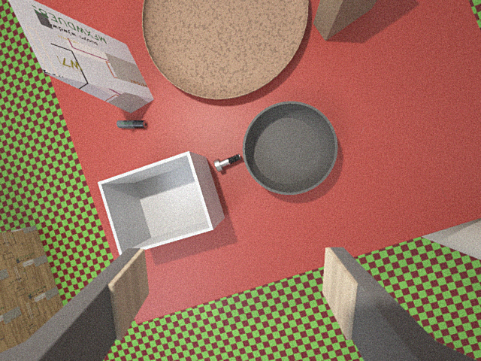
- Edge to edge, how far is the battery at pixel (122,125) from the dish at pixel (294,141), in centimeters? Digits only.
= 18.4
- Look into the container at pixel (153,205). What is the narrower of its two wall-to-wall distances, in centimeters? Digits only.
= 10.4
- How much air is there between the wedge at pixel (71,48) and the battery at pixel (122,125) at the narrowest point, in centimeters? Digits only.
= 1.5
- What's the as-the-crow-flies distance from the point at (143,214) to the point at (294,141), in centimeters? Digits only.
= 29.3
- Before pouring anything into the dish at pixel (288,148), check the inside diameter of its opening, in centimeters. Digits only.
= 13.1
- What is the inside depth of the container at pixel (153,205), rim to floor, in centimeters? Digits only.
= 8.2
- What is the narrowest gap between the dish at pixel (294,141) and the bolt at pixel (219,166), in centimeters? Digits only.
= 1.2
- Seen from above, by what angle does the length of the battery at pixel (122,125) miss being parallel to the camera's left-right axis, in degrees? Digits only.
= 2
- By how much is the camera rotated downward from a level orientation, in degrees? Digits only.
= 83
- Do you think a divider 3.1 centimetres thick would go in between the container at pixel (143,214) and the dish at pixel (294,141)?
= yep
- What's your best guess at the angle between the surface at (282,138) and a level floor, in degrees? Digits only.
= 0
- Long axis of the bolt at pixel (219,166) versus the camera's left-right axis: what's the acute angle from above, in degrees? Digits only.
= 23
